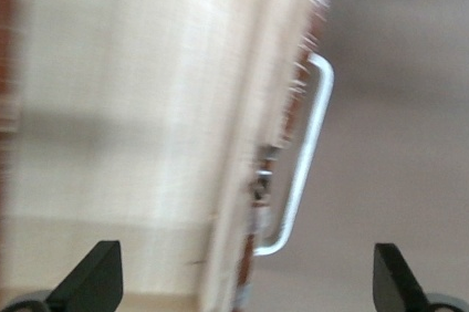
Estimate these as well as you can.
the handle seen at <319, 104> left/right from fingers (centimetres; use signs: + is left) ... -5.9
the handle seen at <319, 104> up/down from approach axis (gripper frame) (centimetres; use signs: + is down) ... -3.5
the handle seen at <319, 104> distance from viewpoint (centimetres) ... 47.1
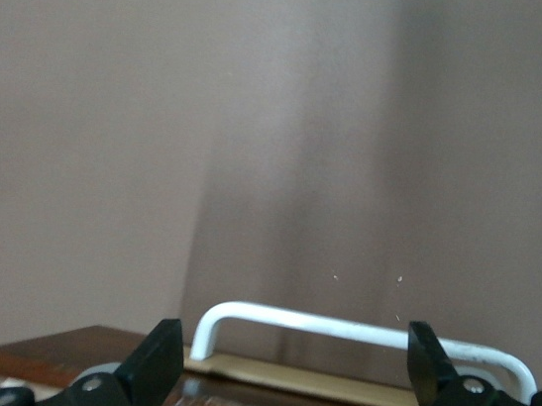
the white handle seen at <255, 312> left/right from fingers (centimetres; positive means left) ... 3.3
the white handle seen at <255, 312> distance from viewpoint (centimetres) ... 26.1
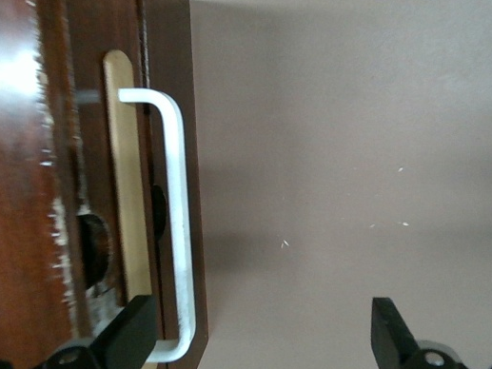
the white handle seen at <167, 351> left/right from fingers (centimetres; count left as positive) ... 6.2
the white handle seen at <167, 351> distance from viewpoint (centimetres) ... 22.2
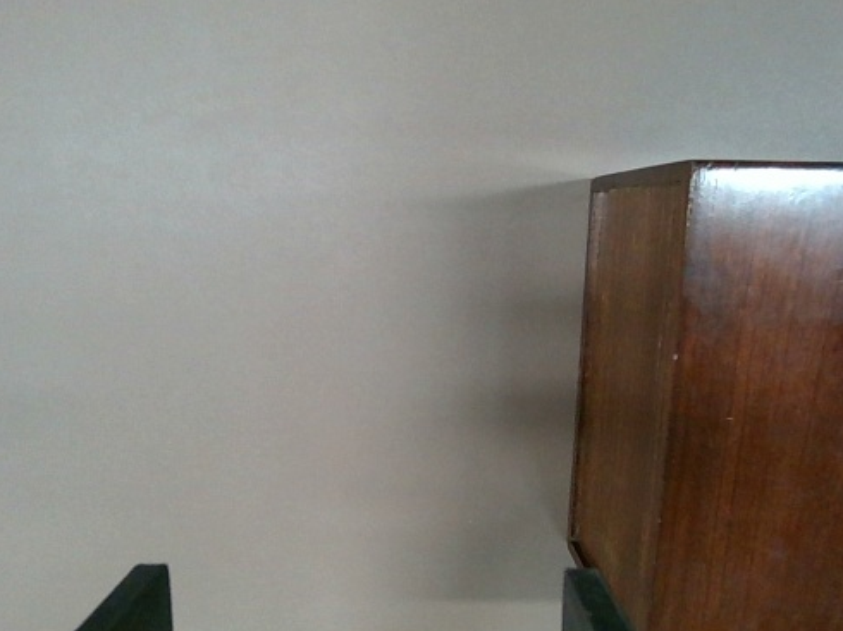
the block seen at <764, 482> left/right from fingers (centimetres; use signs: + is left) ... -23.2
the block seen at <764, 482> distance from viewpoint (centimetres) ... 41.2
